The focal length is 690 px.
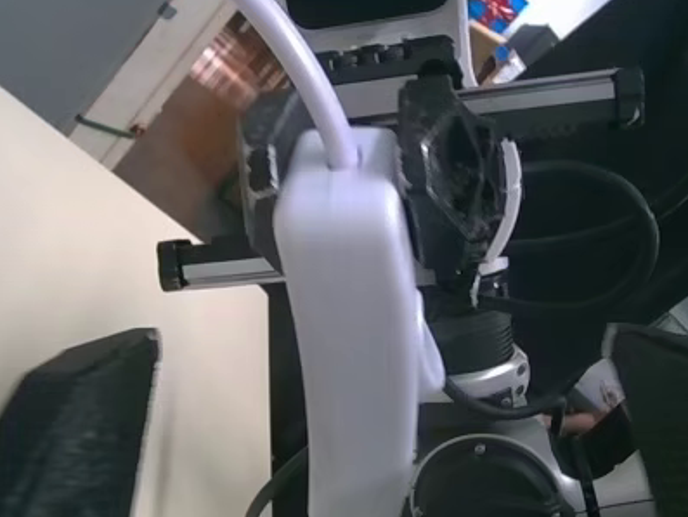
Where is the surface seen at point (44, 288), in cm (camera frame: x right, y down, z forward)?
(-16.0, 1.6, 36.1)

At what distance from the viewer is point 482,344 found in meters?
0.303

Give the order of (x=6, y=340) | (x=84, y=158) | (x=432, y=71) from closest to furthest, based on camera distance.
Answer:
1. (x=432, y=71)
2. (x=6, y=340)
3. (x=84, y=158)

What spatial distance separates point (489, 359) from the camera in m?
0.305

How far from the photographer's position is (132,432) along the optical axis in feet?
0.295

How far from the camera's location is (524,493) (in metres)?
0.290

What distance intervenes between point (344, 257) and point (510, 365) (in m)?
0.252

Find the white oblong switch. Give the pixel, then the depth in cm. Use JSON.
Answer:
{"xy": [356, 337], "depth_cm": 8.1}

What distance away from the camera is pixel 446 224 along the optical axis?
0.288ft

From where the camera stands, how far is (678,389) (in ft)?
0.280

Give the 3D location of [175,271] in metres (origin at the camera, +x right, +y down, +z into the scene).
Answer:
(-0.041, 0.003, 0.168)

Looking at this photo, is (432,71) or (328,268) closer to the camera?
(328,268)

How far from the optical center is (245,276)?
0.559ft

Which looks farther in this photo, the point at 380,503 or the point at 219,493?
the point at 219,493

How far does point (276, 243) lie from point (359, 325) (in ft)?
0.044

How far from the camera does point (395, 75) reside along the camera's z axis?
148 millimetres

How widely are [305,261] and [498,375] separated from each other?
24.8 cm

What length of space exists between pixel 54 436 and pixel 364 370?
36mm
